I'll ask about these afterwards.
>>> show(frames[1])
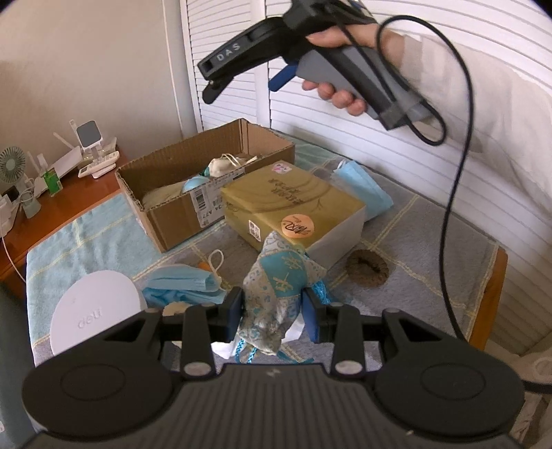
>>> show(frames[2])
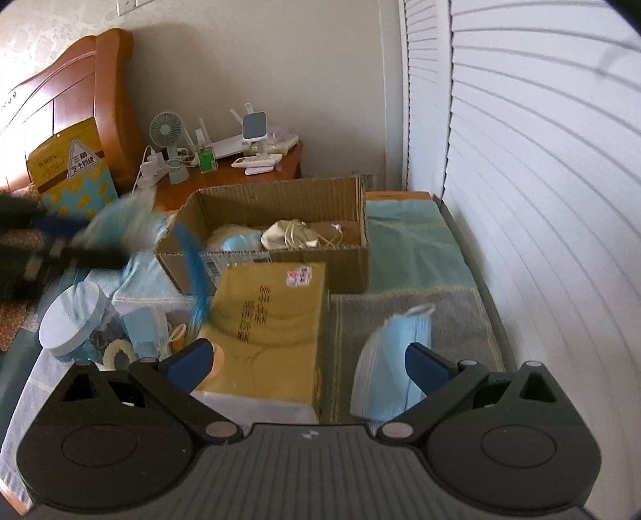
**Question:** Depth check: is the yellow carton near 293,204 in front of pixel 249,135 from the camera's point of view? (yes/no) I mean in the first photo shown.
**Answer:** Yes.

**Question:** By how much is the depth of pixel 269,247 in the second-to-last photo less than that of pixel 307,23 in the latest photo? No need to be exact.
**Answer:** 48 cm.

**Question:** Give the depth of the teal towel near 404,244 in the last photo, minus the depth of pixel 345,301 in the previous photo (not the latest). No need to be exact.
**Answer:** 11 cm.

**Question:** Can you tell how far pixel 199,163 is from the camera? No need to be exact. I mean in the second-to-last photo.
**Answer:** 40 cm.

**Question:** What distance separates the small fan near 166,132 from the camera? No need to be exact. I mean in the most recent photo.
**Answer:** 68 cm.

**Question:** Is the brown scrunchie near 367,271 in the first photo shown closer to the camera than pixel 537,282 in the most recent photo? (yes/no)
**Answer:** No.

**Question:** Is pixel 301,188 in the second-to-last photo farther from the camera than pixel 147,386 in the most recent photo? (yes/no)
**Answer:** Yes.

